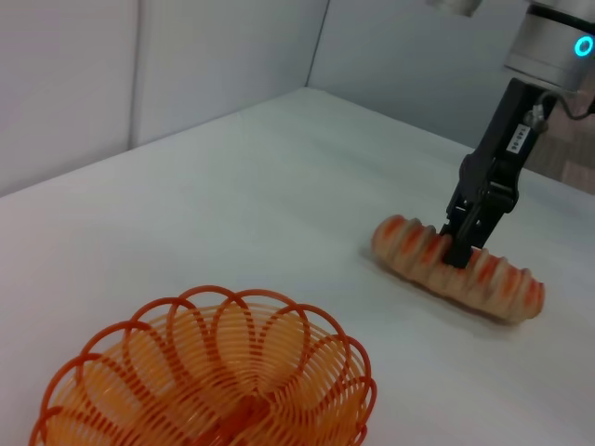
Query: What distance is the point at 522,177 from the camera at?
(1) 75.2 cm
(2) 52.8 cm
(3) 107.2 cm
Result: 1
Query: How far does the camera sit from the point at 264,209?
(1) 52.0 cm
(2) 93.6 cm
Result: 1
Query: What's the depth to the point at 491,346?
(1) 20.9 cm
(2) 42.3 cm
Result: 2
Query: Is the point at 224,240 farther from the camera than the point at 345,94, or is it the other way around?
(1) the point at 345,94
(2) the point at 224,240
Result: 1
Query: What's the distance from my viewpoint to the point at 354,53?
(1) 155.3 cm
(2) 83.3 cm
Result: 2
